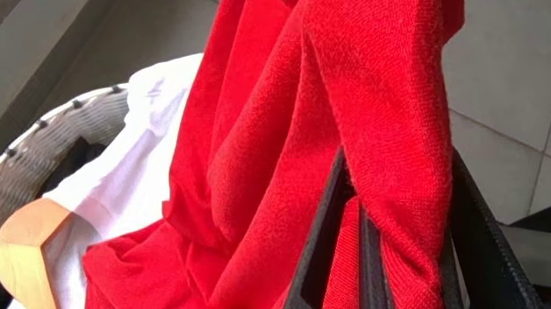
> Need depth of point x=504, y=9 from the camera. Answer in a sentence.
Looking through the camera, point x=504, y=9 is about 1.174 m away.
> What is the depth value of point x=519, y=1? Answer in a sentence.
The depth at point x=519, y=1 is 1.187 m.
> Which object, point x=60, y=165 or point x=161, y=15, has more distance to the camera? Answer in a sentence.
In terms of distance to the camera, between point x=60, y=165 and point x=161, y=15 the larger belongs to point x=161, y=15.
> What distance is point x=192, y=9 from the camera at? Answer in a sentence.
Relative to the camera, point x=192, y=9 sits at a depth of 1.084 m.
